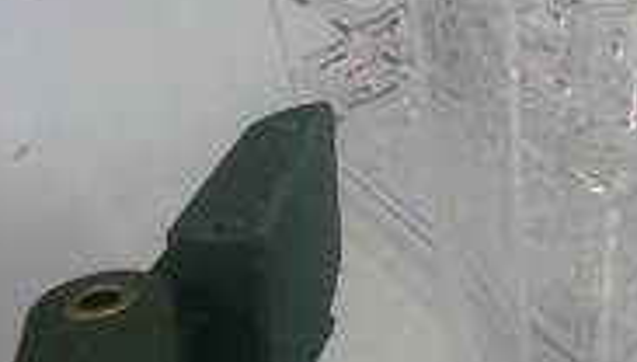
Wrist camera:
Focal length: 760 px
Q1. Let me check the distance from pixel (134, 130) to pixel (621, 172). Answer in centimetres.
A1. They're about 21.6 centimetres apart.

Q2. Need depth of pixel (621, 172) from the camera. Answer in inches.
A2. Maybe 6.3 inches.

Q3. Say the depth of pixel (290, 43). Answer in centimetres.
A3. Pixel (290, 43) sits about 27.3 centimetres away.

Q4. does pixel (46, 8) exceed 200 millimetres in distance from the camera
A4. Yes.

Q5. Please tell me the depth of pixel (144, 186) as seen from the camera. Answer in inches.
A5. Maybe 11.7 inches.

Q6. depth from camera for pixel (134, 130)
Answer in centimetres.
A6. Maybe 32.4 centimetres.

